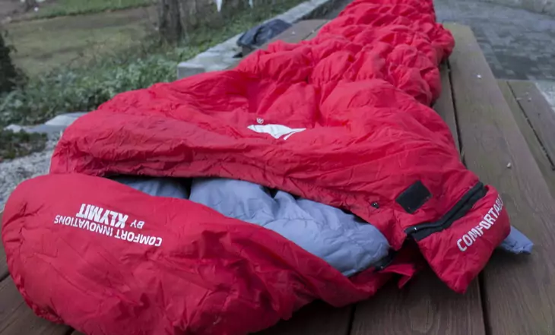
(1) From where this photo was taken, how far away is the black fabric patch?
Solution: About 1.22 m.
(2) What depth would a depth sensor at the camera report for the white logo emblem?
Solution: About 1.51 m.
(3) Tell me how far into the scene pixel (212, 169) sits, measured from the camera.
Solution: About 1.32 m.
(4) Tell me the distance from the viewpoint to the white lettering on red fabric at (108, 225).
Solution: About 1.15 m.
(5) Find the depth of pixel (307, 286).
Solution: About 1.15 m.
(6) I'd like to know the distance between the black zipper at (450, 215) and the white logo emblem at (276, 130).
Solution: About 0.42 m.
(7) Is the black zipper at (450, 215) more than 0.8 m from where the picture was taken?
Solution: Yes.
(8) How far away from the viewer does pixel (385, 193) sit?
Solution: About 1.24 m.
